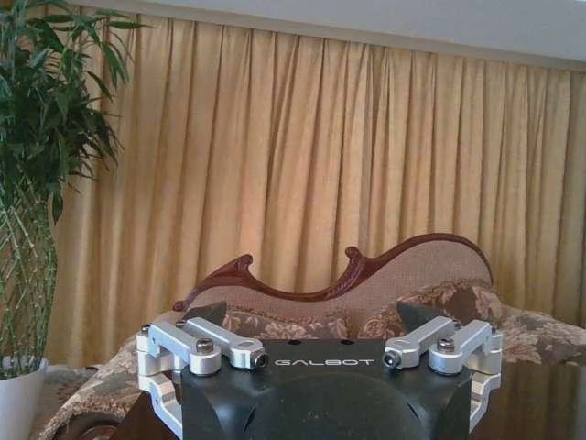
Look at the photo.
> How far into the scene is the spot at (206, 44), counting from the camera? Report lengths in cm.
~234.8 cm
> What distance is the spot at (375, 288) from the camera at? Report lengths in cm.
~188.1 cm
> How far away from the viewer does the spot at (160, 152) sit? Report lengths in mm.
~2311 mm
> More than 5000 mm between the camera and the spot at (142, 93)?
no
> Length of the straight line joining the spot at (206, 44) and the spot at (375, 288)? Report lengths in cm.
~186.9 cm
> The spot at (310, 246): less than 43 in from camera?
no
